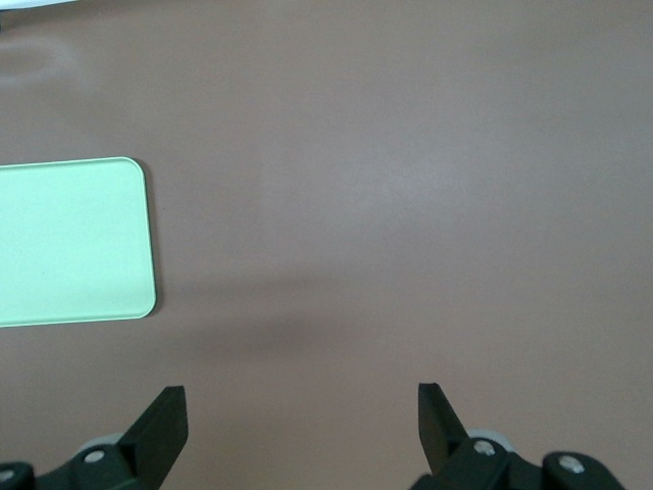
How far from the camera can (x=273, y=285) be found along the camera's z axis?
0.652 metres

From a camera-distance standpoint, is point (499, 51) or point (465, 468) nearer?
point (465, 468)

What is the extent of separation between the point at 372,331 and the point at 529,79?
18.71 inches

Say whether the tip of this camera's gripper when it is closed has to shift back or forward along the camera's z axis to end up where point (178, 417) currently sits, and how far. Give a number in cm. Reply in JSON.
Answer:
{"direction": "back", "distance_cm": 2.3}

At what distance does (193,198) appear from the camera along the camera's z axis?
64.6cm

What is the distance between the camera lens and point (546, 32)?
61.6 centimetres

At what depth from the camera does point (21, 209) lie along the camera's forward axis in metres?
0.646

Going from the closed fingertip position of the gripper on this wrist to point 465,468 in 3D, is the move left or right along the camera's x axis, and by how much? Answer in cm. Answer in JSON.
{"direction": "right", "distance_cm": 4.5}

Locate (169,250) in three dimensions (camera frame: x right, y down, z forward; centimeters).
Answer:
(-26.3, 0.7, 65.2)

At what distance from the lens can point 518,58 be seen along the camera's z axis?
62.0 centimetres

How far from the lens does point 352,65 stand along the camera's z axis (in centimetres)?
62.7

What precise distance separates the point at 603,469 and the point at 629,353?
711mm

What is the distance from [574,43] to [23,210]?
930 millimetres

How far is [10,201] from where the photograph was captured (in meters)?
0.645

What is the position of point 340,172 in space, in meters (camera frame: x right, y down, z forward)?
(0.018, -0.120, 0.638)

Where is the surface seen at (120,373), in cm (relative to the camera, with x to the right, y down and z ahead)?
(-35.5, 21.5, 66.8)

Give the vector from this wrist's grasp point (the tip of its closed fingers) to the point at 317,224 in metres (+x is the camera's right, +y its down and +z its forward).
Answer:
(-0.007, -0.096, 0.480)

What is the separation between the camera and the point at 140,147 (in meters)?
0.643

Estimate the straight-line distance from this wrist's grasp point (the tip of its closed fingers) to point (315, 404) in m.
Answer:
0.541

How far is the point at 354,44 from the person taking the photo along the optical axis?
0.624 metres

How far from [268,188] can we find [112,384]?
0.429 metres

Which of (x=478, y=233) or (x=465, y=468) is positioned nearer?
(x=465, y=468)

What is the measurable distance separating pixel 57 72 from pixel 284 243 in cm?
46.2

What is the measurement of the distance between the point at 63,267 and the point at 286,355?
399 mm
